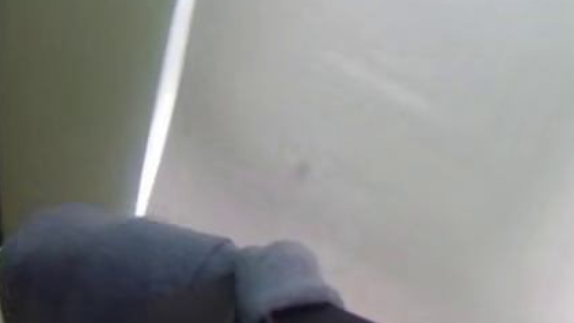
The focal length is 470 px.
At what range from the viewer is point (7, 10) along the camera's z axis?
0.886 meters

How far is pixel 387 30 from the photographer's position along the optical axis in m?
0.527

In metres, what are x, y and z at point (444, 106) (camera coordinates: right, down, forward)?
(0.185, -0.064, 0.524)

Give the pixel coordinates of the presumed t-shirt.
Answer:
[116, 269]

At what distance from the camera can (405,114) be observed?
551 mm

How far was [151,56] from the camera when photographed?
71.6 centimetres

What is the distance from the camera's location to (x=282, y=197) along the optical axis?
680mm

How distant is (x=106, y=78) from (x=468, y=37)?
607 mm

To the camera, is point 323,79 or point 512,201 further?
point 323,79

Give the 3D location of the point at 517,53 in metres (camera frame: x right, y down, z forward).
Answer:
(0.256, -0.118, 0.463)

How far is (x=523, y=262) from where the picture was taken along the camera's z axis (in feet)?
1.740

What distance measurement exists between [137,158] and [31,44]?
375 millimetres

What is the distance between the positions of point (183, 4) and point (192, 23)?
3.2 cm

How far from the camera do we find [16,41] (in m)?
0.900

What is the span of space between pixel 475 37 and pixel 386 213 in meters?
0.254

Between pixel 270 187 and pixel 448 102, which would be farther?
pixel 270 187

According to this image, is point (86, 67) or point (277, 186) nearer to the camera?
point (277, 186)

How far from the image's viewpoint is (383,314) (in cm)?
65.7
